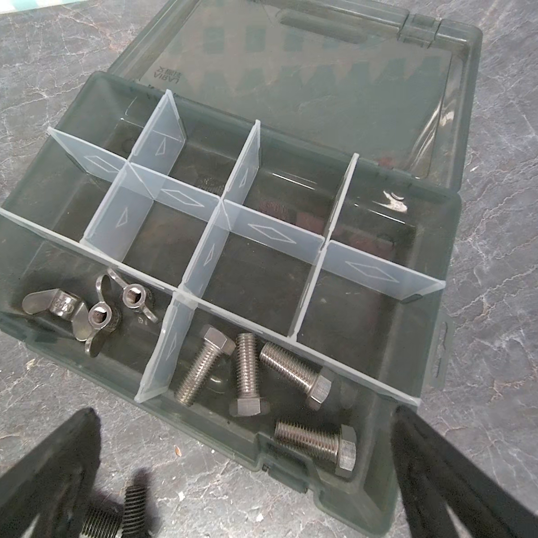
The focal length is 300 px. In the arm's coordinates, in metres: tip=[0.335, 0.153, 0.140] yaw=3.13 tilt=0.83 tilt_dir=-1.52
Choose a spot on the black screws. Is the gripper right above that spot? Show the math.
Black screws: at (132, 508)
Where the gripper would land: (253, 403)
Gap right in the picture ≈ -0.077 m
Gap up in the picture ≈ -0.057 m
Picture right, in the arm's axes = (cos(yaw), sin(yaw)) = (cos(3.13), sin(3.13)) = (-1.000, 0.012)
Picture up, in the arm's axes = (-sin(yaw), cos(yaw)) = (-0.012, -1.000)
Move = gap right × picture right + gap up × picture up = -0.077 × (-1.000, 0.012) + (-0.057) × (-0.012, -1.000) = (0.078, 0.056) m
Goal = tip + move = (0.335, 0.153) + (0.078, 0.056) = (0.413, 0.209) m
Distance to move = √(0.078² + 0.056²) = 0.096 m
Lined up (within 0.02 m)? 0.096 ≥ 0.02, so no
